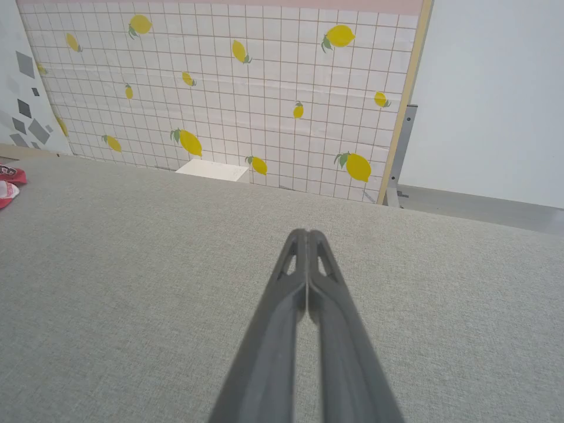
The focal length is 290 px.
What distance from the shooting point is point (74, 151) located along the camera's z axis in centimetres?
124.5

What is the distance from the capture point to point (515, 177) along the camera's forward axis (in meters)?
0.970

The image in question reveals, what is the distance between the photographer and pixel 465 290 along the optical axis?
0.953ft

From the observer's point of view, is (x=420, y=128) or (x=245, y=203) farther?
(x=420, y=128)

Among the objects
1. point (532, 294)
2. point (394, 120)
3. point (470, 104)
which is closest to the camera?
point (532, 294)

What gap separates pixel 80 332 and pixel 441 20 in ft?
3.499

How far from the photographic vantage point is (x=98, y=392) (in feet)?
0.695

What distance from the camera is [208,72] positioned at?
0.895 m

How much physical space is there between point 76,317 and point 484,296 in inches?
15.31

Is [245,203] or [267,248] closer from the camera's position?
[267,248]

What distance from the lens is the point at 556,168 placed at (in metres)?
0.917

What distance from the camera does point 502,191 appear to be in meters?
1.010

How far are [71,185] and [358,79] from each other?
709 millimetres

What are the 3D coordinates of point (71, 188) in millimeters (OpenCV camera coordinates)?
(-318, -34, 448)

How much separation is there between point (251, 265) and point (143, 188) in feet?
0.814

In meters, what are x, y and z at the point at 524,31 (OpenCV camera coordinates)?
(0.687, -0.511, 0.755)

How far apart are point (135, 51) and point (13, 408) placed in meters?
1.003

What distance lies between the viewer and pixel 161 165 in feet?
3.707

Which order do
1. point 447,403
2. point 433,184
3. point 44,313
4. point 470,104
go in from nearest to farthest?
point 447,403 < point 44,313 < point 470,104 < point 433,184

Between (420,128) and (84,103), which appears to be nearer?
(420,128)

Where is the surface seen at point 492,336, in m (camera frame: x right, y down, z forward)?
(0.188, 0.112, 0.246)

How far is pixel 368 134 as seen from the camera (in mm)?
860

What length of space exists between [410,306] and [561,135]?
103.5 centimetres
